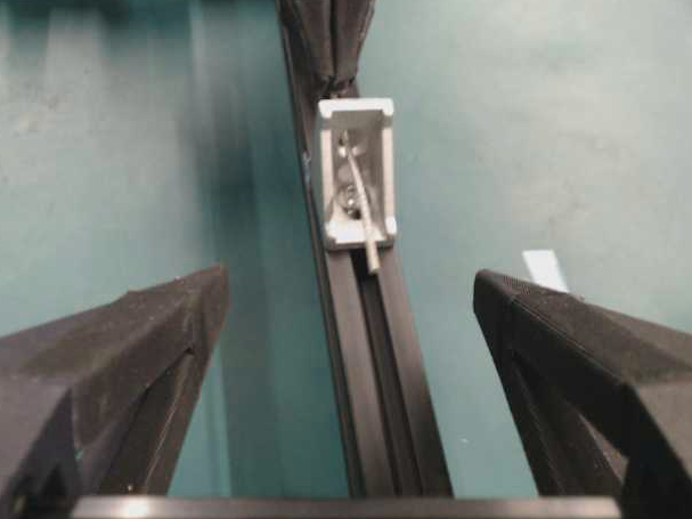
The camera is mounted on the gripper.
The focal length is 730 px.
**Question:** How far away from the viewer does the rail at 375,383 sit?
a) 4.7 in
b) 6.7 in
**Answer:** b) 6.7 in

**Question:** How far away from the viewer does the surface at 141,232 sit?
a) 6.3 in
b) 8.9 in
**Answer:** b) 8.9 in

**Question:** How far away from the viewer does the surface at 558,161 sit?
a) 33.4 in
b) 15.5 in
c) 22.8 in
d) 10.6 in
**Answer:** d) 10.6 in

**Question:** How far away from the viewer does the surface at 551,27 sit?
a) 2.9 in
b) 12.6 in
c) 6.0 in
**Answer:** b) 12.6 in

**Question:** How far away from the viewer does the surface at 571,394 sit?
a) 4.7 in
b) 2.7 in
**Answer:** a) 4.7 in

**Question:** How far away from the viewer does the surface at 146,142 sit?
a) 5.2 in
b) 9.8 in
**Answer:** b) 9.8 in

